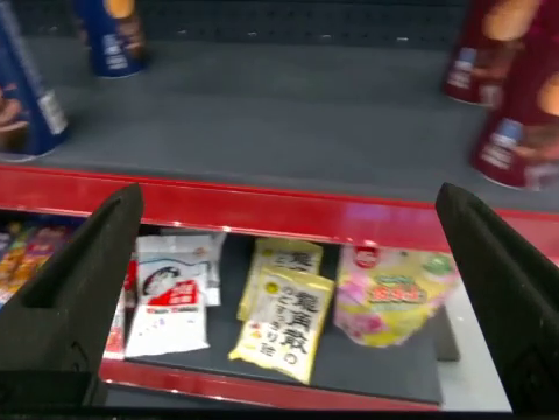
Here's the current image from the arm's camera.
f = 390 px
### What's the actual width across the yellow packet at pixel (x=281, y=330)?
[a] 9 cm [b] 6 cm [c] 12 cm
[c]

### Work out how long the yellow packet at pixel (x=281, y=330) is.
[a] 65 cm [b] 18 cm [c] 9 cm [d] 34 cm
[b]

